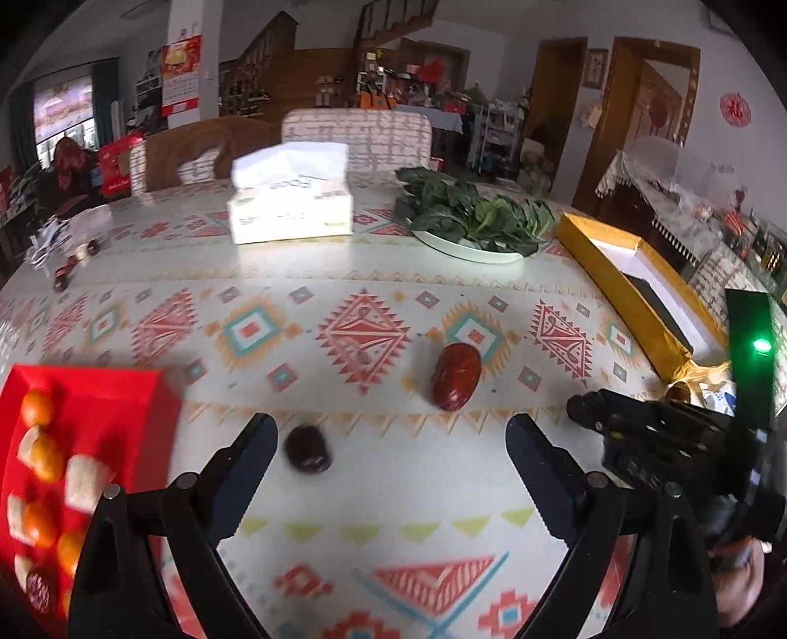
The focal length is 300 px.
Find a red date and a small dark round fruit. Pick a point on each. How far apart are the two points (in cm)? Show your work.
Red date: pixel (456, 376), depth ≈ 18.1 cm
Small dark round fruit: pixel (308, 449), depth ≈ 14.2 cm
Offset across the image ≈ 8.8 cm
Depth offset = 18.1 - 14.2 = 3.9 cm
Total distance = √(offset across the image² + depth offset²) = √(8.8² + 3.9²) = 9.6 cm
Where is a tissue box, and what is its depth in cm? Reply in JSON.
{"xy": [290, 204], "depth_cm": 29.0}
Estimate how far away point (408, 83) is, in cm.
214.2
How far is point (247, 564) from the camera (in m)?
0.109
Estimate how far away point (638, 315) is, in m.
0.261
